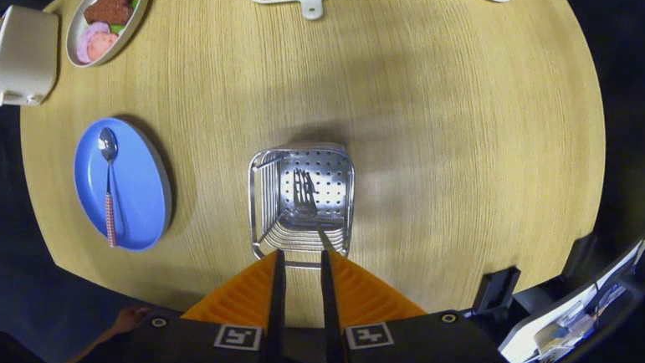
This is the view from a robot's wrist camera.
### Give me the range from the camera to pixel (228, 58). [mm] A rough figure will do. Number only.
265

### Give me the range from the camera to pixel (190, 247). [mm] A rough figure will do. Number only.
328

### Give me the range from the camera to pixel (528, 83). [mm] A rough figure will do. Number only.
235

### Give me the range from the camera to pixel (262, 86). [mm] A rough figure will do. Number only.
270

